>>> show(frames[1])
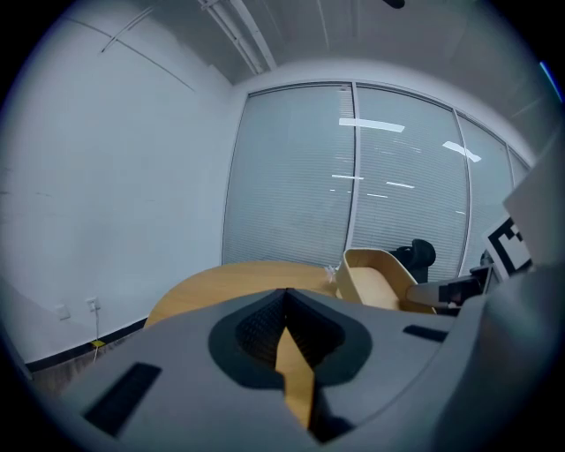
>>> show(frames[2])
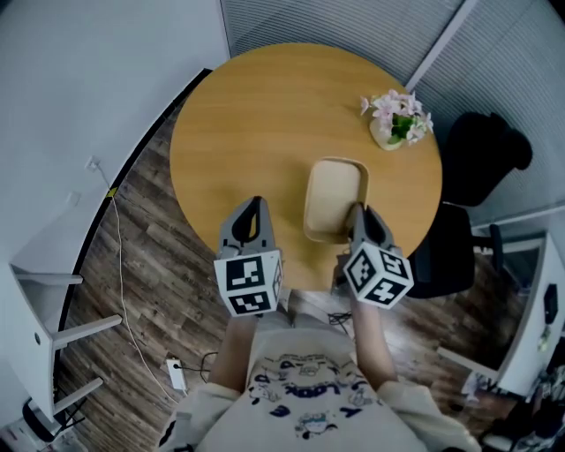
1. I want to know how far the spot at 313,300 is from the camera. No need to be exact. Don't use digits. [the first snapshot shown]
Eighty-four millimetres
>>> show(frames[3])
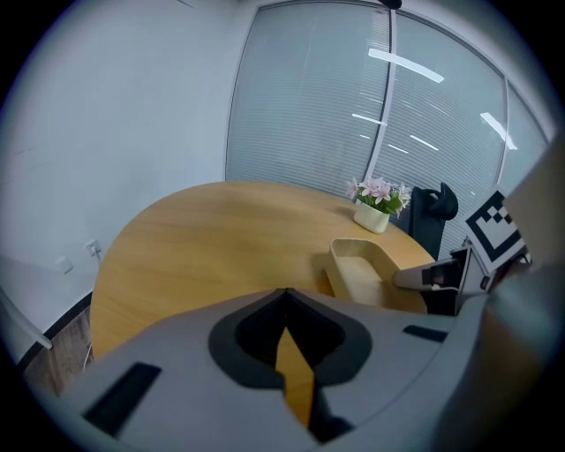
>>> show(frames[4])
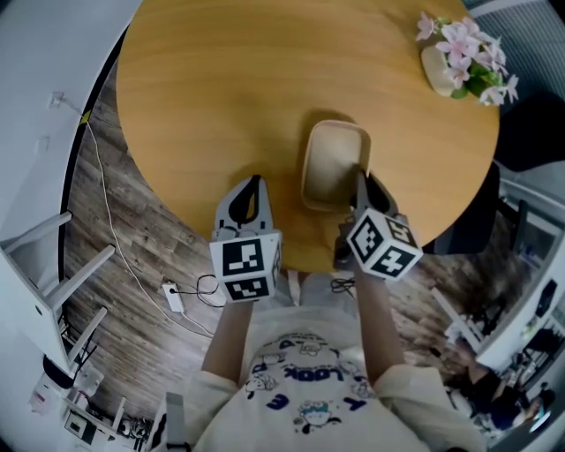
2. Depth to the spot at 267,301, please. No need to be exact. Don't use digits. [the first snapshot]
Eighty-five millimetres
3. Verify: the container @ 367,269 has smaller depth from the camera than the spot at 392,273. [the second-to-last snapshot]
No
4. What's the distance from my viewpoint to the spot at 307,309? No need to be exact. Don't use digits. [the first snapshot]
Seventy-nine millimetres
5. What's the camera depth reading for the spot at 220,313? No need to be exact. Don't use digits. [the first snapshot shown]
Sixty-six millimetres
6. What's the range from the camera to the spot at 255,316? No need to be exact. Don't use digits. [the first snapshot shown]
Sixty-nine millimetres
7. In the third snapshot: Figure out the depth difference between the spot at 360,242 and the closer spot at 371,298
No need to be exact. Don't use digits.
Fifty-nine millimetres
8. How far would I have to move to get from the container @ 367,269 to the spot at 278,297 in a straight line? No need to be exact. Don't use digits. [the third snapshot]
Two hundred seven millimetres
